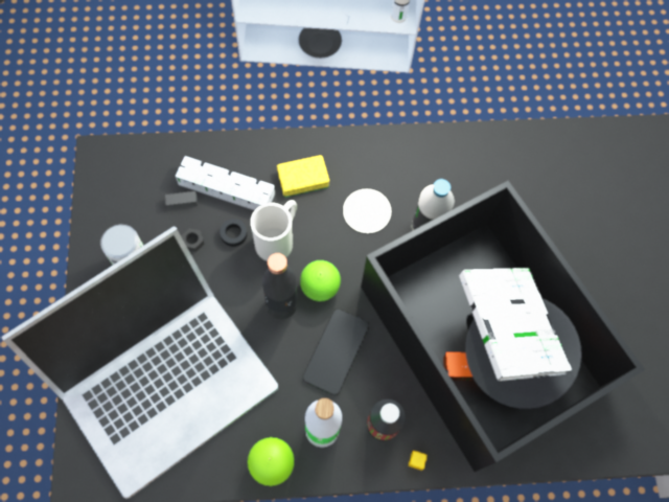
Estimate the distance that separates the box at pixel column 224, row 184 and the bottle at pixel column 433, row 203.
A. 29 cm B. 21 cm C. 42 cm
C. 42 cm
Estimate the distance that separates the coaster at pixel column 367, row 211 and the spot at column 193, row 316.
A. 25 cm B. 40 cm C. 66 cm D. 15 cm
B. 40 cm
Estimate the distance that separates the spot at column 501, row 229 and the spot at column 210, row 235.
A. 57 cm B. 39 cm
A. 57 cm
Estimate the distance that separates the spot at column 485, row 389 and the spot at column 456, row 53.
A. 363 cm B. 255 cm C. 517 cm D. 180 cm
D. 180 cm
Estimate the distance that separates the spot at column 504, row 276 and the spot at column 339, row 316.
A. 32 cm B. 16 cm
A. 32 cm
